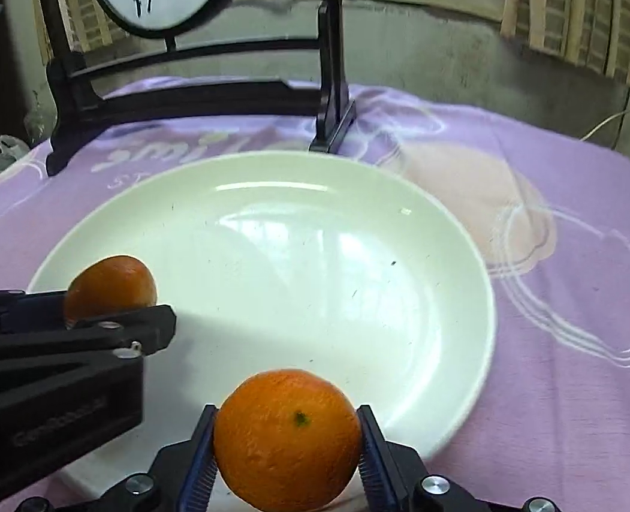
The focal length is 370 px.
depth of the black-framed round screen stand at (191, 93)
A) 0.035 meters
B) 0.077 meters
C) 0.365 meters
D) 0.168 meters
C)
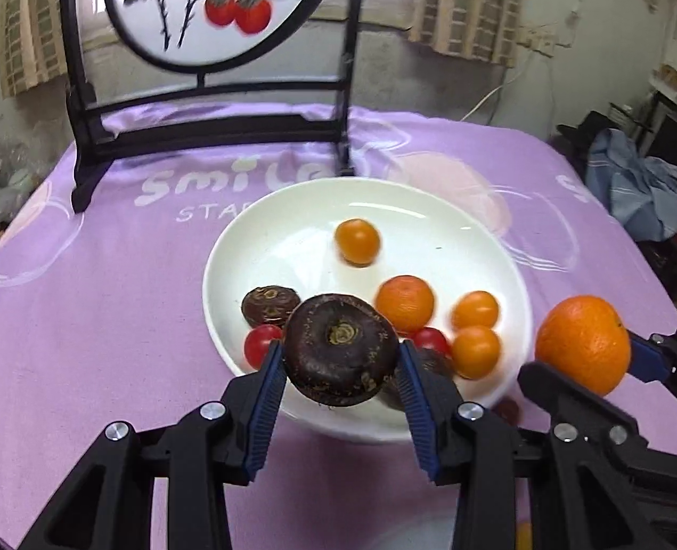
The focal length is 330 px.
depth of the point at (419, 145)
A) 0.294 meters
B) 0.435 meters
B)
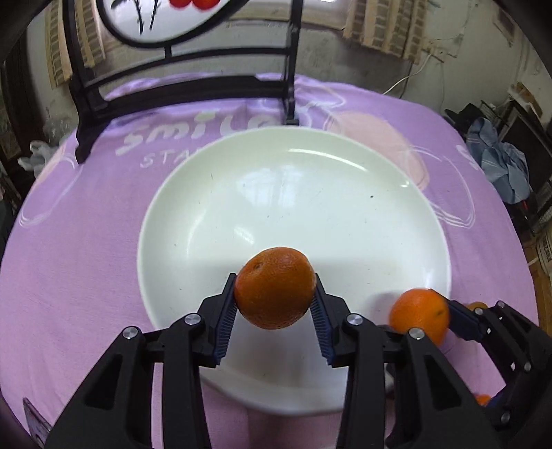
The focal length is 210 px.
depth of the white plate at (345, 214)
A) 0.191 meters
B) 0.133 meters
A)
